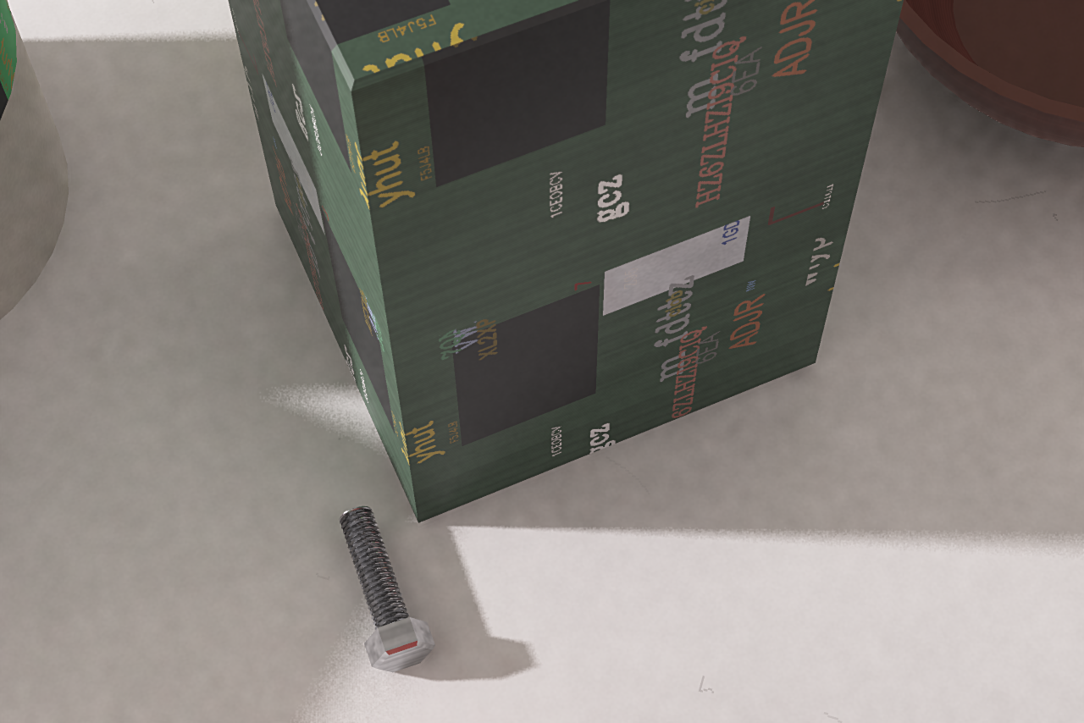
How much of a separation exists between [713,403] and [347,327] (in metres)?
0.07

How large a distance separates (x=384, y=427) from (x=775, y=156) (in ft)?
0.28

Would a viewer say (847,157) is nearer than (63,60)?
Yes

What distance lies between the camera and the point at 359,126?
9.02 inches

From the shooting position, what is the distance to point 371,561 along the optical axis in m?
0.32

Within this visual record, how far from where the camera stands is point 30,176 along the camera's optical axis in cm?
34.0

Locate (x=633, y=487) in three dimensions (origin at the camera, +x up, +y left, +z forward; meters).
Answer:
(-0.022, -0.016, 0.334)

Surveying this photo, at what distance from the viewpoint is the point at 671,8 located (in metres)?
0.24

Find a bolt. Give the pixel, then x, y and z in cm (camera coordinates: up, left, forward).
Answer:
(384, 598), at (-3.9, 2.6, 31.7)

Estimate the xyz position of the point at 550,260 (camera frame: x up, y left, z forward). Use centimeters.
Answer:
(1.4, -0.1, 27.4)

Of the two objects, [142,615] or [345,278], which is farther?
[142,615]

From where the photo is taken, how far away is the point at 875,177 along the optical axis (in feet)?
1.19

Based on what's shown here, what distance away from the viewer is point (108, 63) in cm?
37.8

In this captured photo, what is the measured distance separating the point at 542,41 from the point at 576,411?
0.10 m

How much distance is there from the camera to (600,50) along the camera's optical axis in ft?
0.78

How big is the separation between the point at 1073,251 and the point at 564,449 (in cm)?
10.3

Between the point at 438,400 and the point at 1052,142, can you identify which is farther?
the point at 1052,142

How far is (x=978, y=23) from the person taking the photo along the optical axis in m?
0.38
